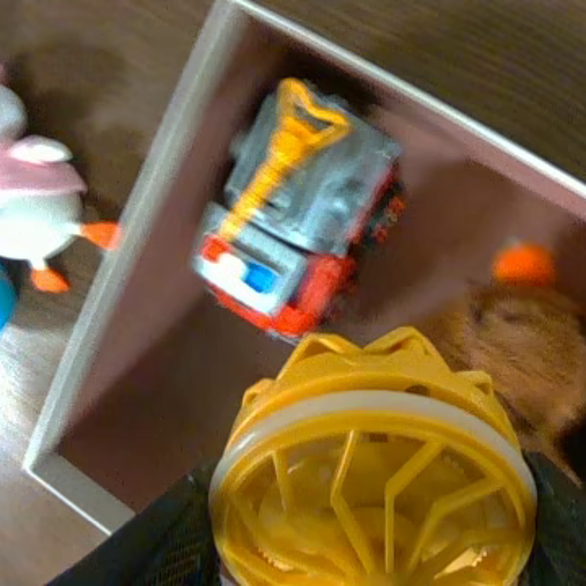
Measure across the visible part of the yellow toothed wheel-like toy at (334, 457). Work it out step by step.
Real size ≈ 4.5 cm
Endpoints: (223, 457), (521, 457)
Apparent size = 521 - 223 = 298 px
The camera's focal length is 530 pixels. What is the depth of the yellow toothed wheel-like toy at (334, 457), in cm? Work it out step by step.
Distance = focal length × real size / apparent size = 530 × 4.5 / 298 = 8.0 cm
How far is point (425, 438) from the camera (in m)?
0.075
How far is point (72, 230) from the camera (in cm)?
27.5
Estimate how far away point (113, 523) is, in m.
0.204
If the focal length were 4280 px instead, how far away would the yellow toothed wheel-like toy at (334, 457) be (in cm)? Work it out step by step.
Distance = focal length × real size / apparent size = 4280 × 4.5 / 298 = 64.6 cm
